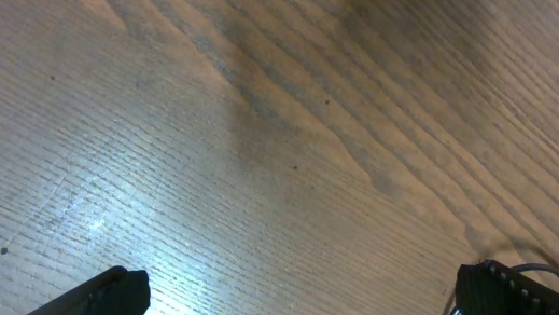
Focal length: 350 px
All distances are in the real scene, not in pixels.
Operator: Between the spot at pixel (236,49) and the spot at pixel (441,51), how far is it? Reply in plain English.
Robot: Straight-line distance, the spot at pixel (441,51) to the spot at pixel (236,49): 12.4 centimeters.
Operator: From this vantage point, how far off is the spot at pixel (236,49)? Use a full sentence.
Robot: From the lens, the spot at pixel (236,49) is about 19.4 centimeters away.
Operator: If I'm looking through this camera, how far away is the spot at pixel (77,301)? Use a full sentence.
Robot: The camera is separated from the spot at pixel (77,301) by 7.5 centimeters.
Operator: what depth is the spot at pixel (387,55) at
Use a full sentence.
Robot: Seen from the camera, the spot at pixel (387,55) lies at a depth of 20.5 centimeters.
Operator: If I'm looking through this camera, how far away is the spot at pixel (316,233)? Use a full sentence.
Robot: Measured from the camera, the spot at pixel (316,233) is 21.8 centimeters away.
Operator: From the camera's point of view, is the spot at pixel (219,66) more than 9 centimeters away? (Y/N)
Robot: Y
